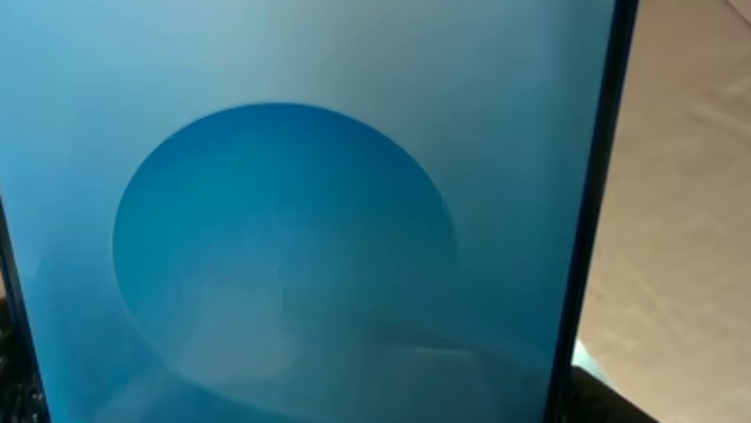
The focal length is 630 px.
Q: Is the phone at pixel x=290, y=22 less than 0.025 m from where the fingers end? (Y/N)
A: N
